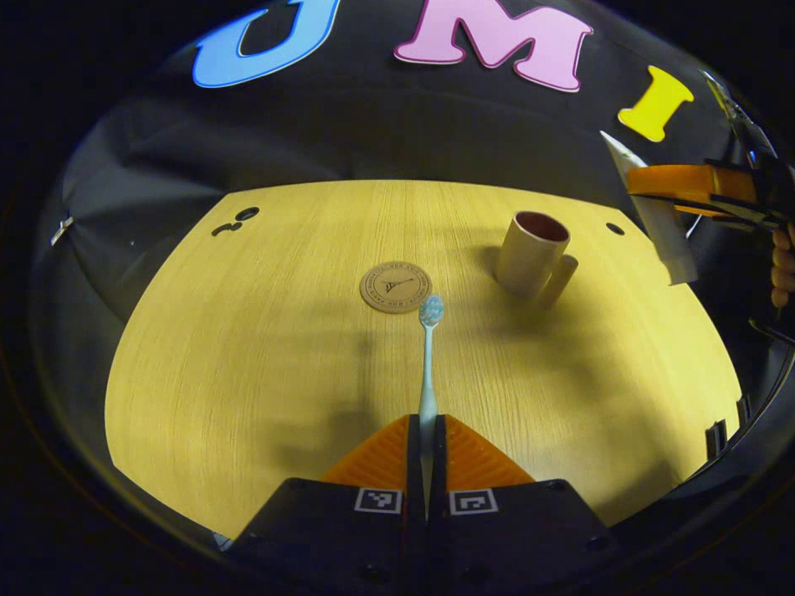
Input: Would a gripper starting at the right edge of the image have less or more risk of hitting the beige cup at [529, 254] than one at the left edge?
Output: More.
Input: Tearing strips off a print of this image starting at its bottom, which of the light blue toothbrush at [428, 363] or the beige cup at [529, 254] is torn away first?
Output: The light blue toothbrush.
